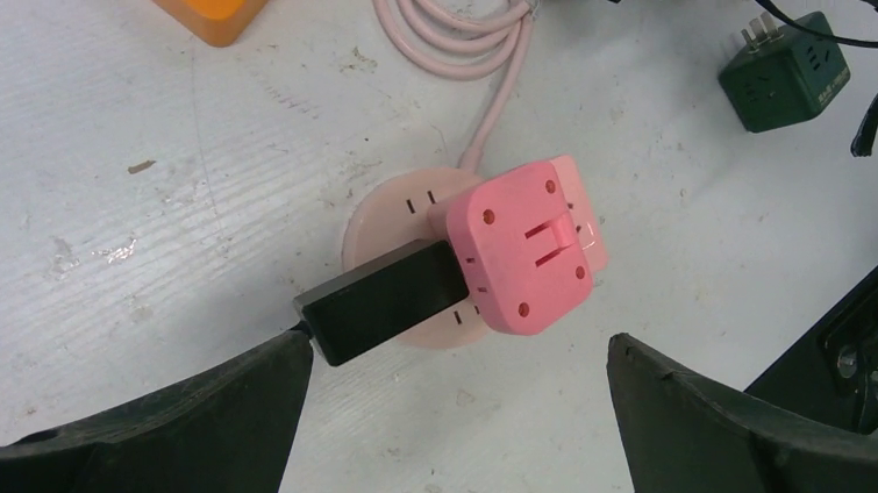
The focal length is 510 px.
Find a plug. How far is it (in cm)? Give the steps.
Pixel: (512, 231)
Opposite edges: (495, 178), (559, 317)
Span in pixels = sqrt((559 - 495)**2 + (317 - 178)**2) = 153 px
Physical span ~ 6.3 cm
Distance from the camera = focal length * physical span / span in pixels = 510 * 6.3 / 153 = 21.0 cm
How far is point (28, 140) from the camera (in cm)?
22.5
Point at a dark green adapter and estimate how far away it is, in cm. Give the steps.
Pixel: (786, 74)
Opposite edges: (735, 57), (827, 105)
Span in pixels = sqrt((827 - 735)**2 + (105 - 57)**2) = 104 px
Physical span ~ 7.4 cm
Distance from the camera = focal length * physical span / span in pixels = 510 * 7.4 / 104 = 36.3 cm
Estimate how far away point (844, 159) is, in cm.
45.7
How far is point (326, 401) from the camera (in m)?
0.283
